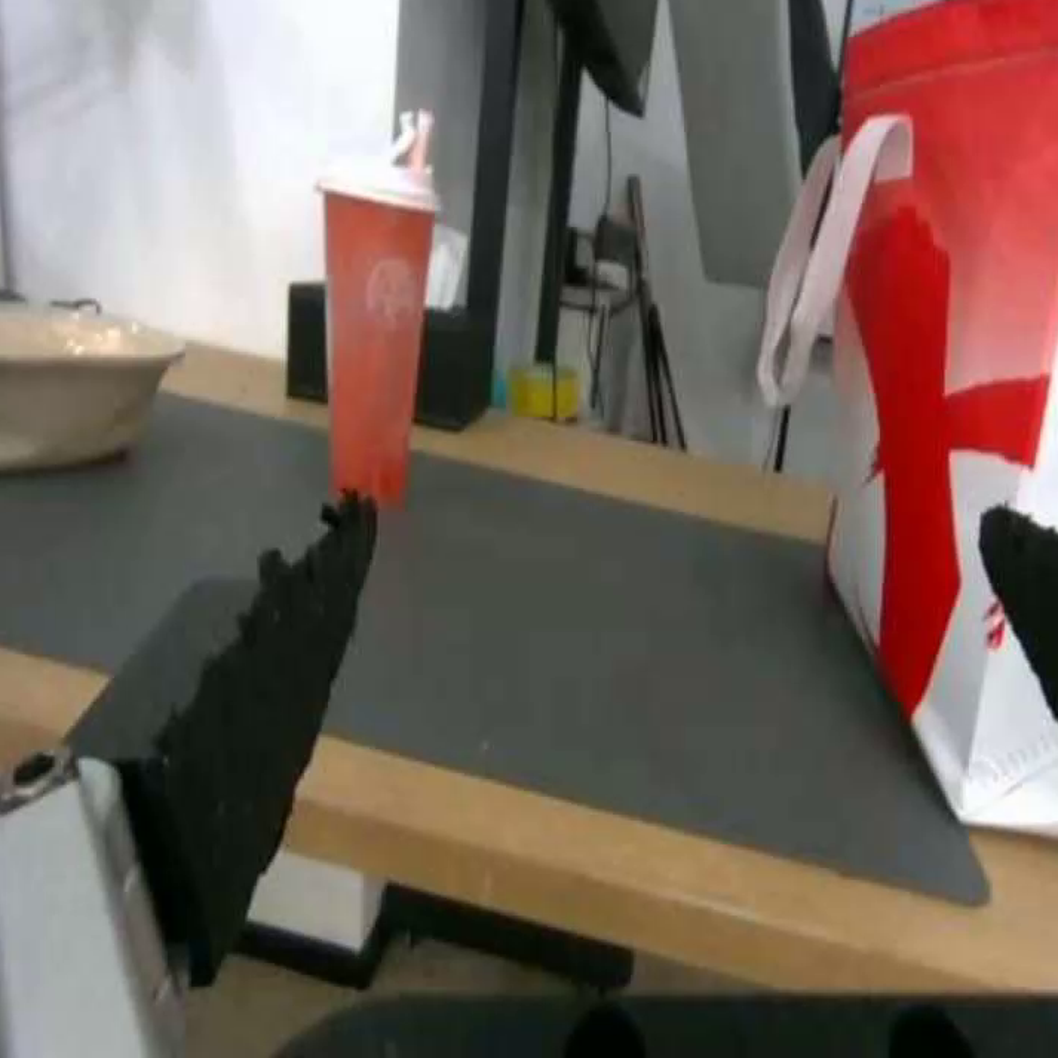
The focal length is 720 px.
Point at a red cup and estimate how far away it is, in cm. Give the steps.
Location: (377, 217)
Edges: (328, 337), (422, 334)
Size in the image = sqrt((422 - 328)^2 + (337 - 334)^2) = 94 px
Real size ≈ 6.7 cm
Depth = focal length * real size / size in the image = 720 * 6.7 / 94 = 51.3 cm
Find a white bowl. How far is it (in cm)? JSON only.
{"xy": [12, 388], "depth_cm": 45.6}
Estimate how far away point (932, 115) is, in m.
0.309
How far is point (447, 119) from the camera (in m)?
1.012
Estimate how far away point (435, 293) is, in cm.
80.8
